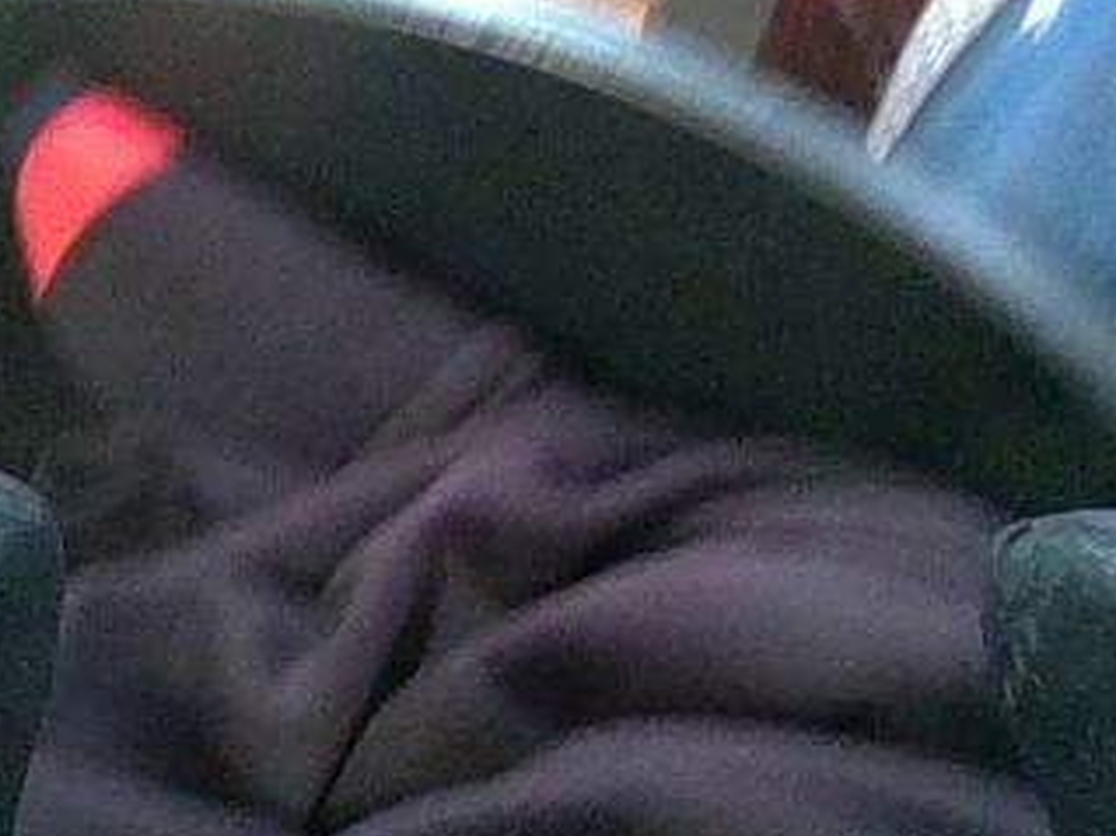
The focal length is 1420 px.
### please estimate depth for the red tag
The scene depth at the red tag is 220 mm.

### Measure longest side of the red tag.
Measured end to end, the red tag is approximately 29 mm.

